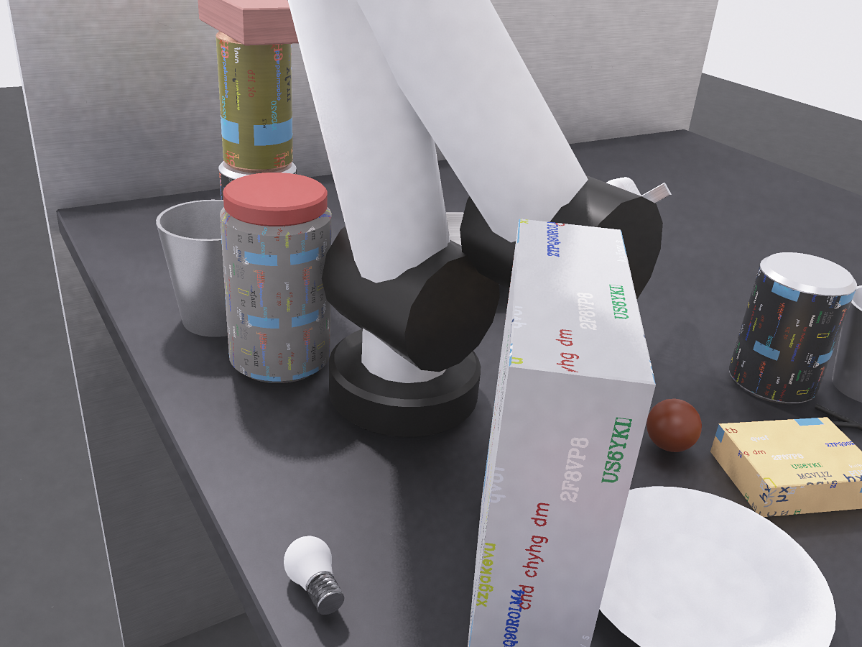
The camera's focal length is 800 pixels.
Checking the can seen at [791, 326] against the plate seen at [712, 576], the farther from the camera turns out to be the can.
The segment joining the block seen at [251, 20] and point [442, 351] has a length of 0.32 meters.
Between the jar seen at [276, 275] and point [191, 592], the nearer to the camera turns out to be the jar seen at [276, 275].
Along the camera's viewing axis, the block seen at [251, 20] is 0.66 meters out.
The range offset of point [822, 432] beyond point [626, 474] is 0.26 meters.
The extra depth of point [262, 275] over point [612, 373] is 0.28 meters.
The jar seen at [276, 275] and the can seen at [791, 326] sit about 0.41 meters from each other.
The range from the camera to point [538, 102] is 0.47 meters.
